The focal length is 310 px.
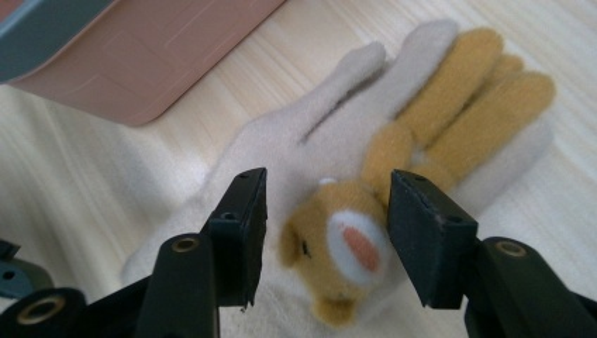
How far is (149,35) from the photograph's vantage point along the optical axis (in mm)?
132

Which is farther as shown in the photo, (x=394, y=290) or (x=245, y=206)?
(x=394, y=290)

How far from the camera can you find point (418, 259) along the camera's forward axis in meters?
0.075

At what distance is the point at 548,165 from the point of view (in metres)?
0.140

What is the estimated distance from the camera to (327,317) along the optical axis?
91 millimetres

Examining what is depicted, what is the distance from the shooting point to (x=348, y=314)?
0.092 m

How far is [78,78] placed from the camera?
4.96 inches

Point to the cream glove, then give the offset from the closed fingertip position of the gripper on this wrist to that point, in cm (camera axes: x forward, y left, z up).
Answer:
(296, 133), offset (1.9, 1.0, 2.2)

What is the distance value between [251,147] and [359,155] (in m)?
0.050

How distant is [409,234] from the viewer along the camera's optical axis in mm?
81

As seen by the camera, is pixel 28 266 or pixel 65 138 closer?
pixel 28 266

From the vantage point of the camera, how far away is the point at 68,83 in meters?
0.126

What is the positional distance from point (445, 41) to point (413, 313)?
11.8cm

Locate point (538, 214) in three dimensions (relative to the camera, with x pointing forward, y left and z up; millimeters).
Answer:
(137, -108, -21)

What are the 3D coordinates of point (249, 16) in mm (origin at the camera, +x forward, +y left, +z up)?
(168, 27, 84)

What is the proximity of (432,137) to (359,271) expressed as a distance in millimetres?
62

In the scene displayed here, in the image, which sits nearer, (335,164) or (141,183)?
(335,164)

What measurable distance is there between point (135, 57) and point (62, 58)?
2.9cm

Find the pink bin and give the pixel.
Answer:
[141, 42]
